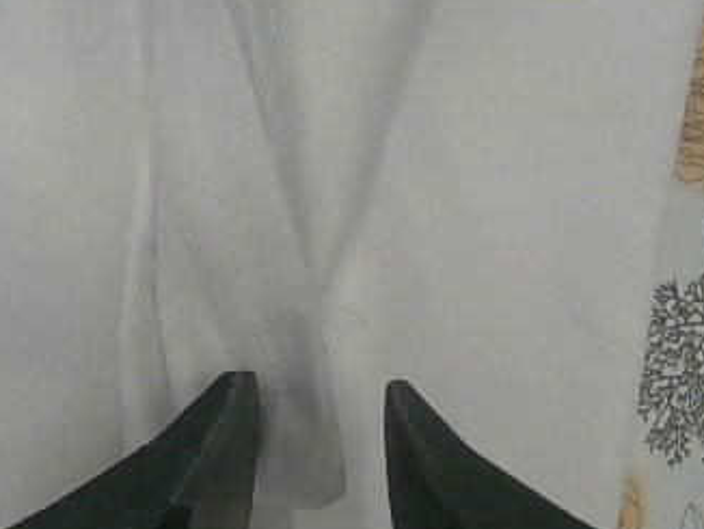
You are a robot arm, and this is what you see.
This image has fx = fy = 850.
Which is farther from the spot the photo was taken from, the point at (666, 299) or the point at (234, 342)?
point at (666, 299)

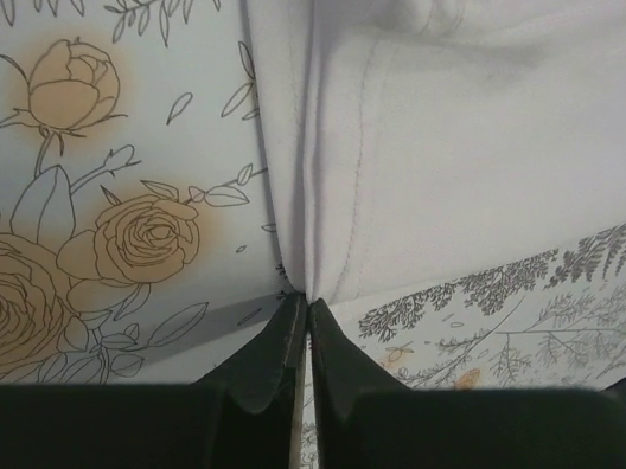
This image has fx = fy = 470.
Which is farther from the spot the photo was taken from, the point at (540, 377) or the point at (221, 30)?
point at (540, 377)

